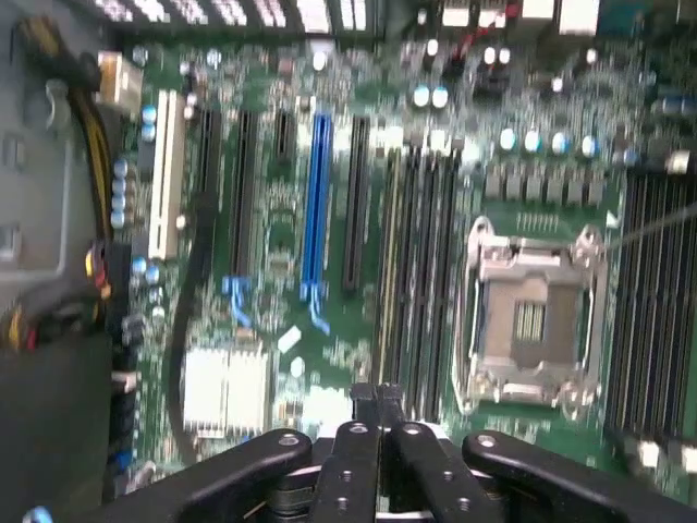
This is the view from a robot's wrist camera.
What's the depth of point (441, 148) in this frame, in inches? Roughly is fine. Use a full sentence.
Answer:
From the lens, point (441, 148) is about 8 in away.
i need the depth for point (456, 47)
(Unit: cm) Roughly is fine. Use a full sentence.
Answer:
From the viewpoint of this photo, point (456, 47) is 23 cm away.
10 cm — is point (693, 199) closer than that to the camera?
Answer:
No
